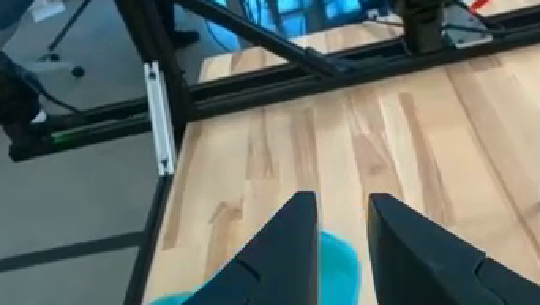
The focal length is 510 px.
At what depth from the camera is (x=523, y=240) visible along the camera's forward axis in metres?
0.45

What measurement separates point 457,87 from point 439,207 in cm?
21.0

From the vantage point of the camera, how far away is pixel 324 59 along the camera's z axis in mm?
714

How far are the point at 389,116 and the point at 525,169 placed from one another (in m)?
0.18

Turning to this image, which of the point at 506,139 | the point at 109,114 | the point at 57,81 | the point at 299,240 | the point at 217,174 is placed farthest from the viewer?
the point at 57,81

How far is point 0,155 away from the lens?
9.113ft

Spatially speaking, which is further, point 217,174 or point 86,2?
point 86,2

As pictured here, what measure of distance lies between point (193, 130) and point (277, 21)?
2041mm

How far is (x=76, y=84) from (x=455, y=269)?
3315 millimetres

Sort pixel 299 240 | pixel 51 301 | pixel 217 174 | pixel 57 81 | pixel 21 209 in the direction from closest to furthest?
pixel 299 240, pixel 217 174, pixel 51 301, pixel 21 209, pixel 57 81

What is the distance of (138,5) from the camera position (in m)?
0.67

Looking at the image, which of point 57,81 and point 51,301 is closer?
point 51,301

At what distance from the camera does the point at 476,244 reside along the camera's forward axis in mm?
465

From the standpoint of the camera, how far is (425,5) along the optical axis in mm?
656

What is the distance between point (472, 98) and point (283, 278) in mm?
614

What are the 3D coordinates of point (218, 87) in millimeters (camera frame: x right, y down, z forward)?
(-77, -100, 792)

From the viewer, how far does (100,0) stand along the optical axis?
14.216 feet

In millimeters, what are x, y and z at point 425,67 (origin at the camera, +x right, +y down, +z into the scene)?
(218, -119, 701)

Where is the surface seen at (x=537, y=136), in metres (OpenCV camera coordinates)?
(0.293, -0.017, 0.542)

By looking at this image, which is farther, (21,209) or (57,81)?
(57,81)

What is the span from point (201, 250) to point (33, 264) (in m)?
1.71

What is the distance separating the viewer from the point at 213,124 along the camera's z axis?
2.462 feet

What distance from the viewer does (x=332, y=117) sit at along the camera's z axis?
2.227 ft
